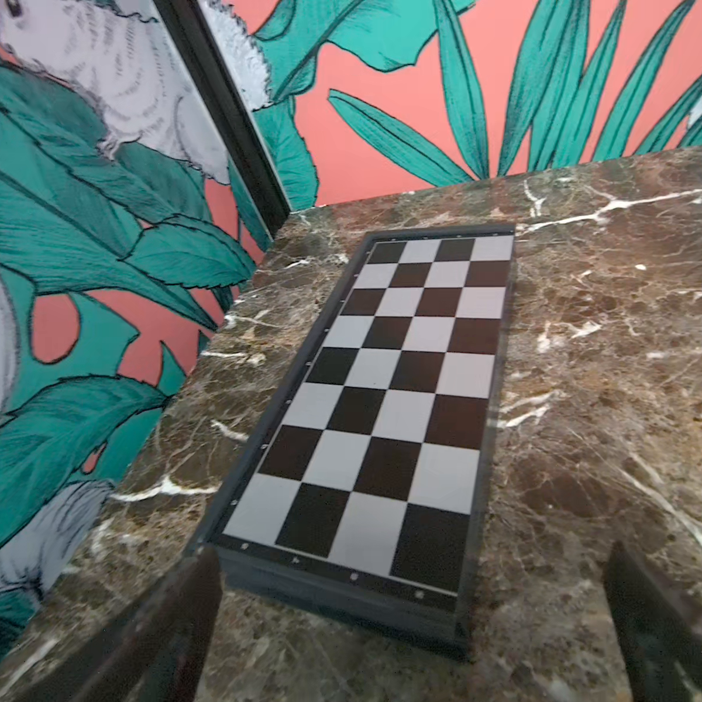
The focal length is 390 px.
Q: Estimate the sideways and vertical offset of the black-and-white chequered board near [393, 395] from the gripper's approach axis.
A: It's 0.6 centimeters to the left and 3.2 centimeters down in the gripper's frame.
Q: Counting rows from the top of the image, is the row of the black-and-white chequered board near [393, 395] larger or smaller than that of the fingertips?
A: The row number is smaller for the black-and-white chequered board near [393, 395].
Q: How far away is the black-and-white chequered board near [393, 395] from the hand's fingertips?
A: I estimate 11.9 centimeters.
